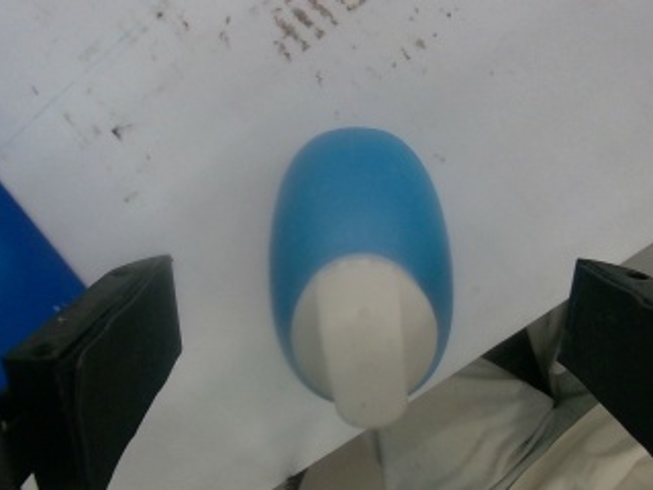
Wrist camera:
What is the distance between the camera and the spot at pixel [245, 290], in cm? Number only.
29.3
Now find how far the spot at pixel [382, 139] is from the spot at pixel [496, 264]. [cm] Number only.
10.8
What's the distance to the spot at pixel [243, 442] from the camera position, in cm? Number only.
31.4
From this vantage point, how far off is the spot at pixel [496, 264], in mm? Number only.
282
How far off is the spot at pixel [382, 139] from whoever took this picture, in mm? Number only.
263
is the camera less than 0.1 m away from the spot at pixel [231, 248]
no
